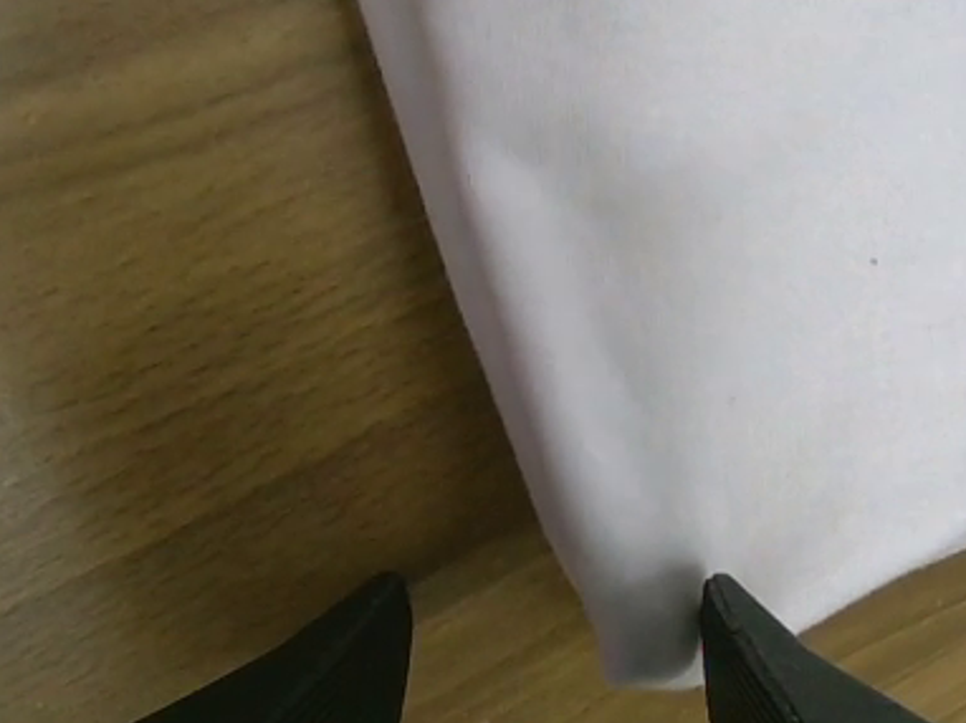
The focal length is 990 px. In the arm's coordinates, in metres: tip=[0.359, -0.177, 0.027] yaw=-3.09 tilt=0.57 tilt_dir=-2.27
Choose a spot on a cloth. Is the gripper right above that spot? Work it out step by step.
Cloth: at (883, 193)
Spot straight below the gripper: (521, 556)
Gap right in the image: about 0.048 m
Gap up in the image: about 0.057 m
Image right, in the arm's axes = (cos(yaw), sin(yaw)) = (cos(-3.09), sin(-3.09)) = (-0.999, -0.052)
Image up, in the arm's axes = (-sin(yaw), cos(yaw)) = (0.052, -0.999)
Move = gap right * image right + gap up * image up = 0.048 * (-0.999, -0.052) + 0.057 * (0.052, -0.999) = (-0.045, -0.059) m
New position = tip + move = (0.359, -0.177) + (-0.045, -0.059) = (0.314, -0.236) m
Length of the move = sqrt((-0.045)^2 + (-0.059)^2) = 0.074 m
Lined up (within 0.02 m)? 0.074 >= 0.02, so no
